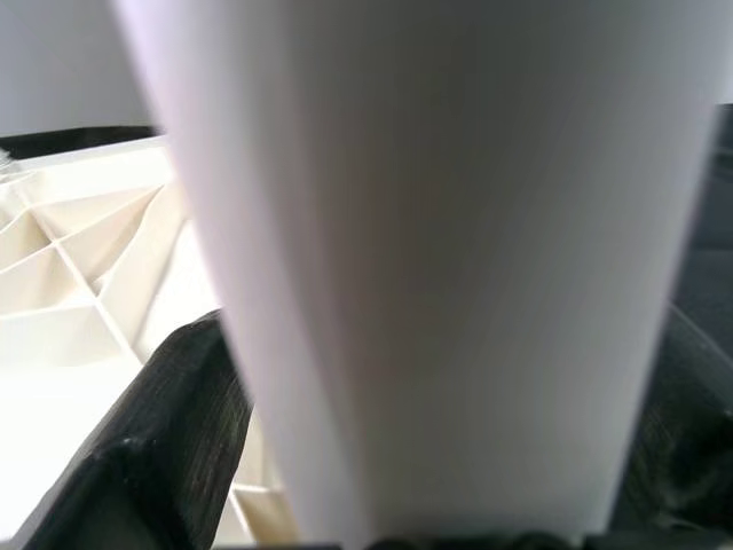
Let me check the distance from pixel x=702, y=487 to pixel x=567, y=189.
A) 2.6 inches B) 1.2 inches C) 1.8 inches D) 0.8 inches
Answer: C)
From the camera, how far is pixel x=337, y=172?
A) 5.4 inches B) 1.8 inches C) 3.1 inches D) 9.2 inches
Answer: B)
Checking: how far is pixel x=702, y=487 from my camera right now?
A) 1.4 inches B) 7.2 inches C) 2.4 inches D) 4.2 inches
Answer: C)
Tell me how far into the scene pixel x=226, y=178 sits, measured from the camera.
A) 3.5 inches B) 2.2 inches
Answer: B)
